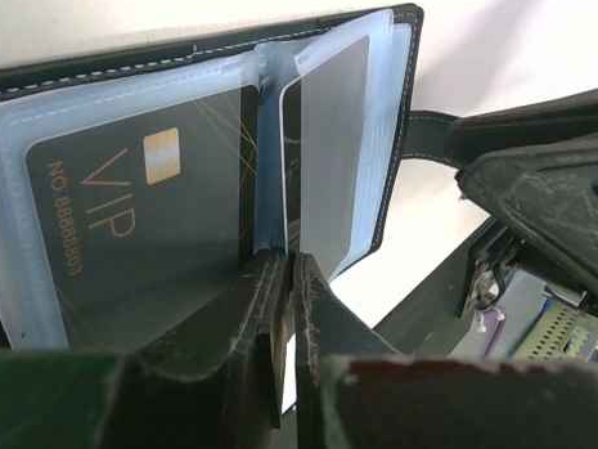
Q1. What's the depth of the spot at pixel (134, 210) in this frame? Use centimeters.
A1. Its depth is about 10.6 cm.

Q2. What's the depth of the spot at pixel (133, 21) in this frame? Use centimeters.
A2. Its depth is about 9.8 cm.

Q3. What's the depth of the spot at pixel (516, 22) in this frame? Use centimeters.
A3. Its depth is about 24.0 cm.

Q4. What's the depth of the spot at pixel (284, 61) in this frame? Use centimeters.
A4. Its depth is about 12.3 cm.

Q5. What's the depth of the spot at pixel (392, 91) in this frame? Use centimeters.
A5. Its depth is about 17.5 cm.

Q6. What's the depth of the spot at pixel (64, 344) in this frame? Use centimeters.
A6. Its depth is about 10.8 cm.

